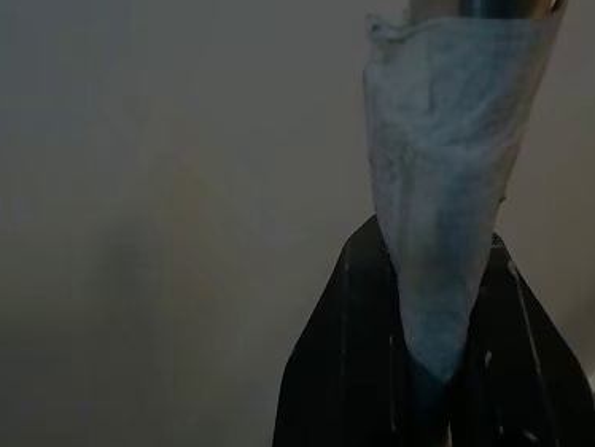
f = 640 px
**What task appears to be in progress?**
Apparently gripping or holding a cloth-like item.

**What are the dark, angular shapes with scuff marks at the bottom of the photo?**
They appear to be the fingers of the gripper.

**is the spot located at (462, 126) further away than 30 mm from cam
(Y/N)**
Y

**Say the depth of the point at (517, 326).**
72 mm

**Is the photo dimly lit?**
Yes, it is.

